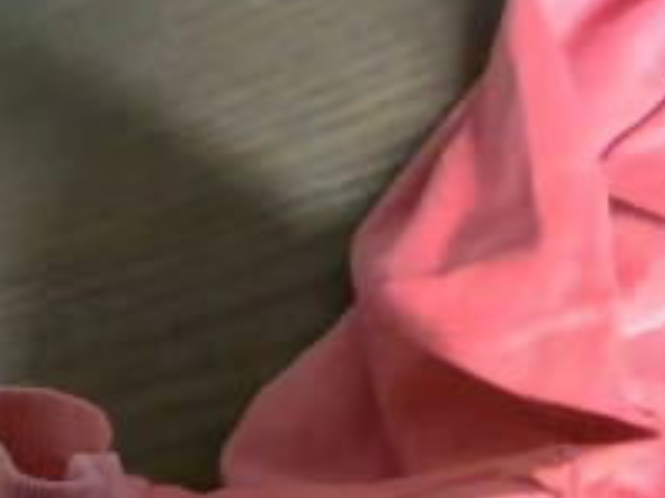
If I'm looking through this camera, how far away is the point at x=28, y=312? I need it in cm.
33.6

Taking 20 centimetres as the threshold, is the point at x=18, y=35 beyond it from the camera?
yes

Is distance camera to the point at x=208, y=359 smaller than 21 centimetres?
no

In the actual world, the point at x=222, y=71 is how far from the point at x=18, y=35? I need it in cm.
6.9

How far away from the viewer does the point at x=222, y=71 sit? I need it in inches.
14.1

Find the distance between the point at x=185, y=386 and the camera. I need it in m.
0.340

